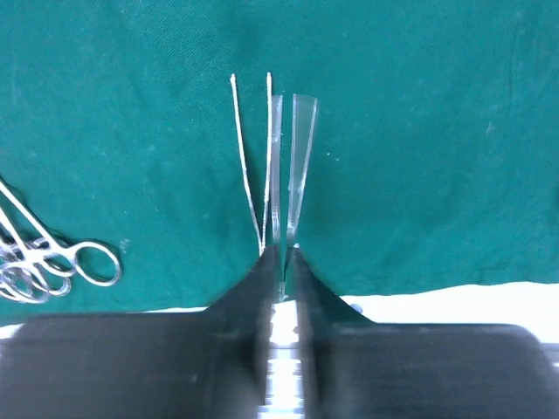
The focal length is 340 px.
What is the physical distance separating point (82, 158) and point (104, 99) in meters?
0.035

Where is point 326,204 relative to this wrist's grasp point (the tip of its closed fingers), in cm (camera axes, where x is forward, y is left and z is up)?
(1.7, -2.1, 2.3)

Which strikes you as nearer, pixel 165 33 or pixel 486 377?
pixel 486 377

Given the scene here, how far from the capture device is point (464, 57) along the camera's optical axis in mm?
127

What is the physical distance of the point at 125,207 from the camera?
7.04 inches

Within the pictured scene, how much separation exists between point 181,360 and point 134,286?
19.9cm

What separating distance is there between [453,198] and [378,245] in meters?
0.042

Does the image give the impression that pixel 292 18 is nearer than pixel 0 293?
Yes

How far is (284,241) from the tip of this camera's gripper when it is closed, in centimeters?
2.7

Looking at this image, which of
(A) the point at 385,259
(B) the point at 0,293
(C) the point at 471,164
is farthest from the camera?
(B) the point at 0,293

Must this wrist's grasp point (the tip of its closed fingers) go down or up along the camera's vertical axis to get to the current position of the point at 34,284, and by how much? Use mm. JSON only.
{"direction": "down", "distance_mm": 26}

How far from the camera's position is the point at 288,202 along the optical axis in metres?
0.166

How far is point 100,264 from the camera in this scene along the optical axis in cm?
20.2

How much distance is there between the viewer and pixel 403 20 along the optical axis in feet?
0.403

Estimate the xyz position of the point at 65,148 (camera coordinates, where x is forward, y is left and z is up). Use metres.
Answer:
(0.165, 0.107, 0.032)

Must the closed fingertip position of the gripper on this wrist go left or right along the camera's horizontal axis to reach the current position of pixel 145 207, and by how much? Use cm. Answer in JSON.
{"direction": "left", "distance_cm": 7.2}

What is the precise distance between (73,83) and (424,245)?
0.179 m

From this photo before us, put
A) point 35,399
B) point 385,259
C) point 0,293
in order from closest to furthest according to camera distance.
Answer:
1. point 35,399
2. point 385,259
3. point 0,293

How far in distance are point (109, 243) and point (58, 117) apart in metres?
0.072

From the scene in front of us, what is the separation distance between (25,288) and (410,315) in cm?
24.1

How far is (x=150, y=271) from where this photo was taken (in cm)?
20.1

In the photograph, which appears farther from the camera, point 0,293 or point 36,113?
point 0,293

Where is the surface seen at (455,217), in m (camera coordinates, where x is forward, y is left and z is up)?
(0.162, -0.080, -0.001)

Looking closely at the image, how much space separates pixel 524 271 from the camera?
0.568 ft

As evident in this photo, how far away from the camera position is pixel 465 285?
0.186 meters

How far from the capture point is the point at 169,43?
0.444 ft

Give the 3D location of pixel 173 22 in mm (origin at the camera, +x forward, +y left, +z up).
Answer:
(131, 44, 74)
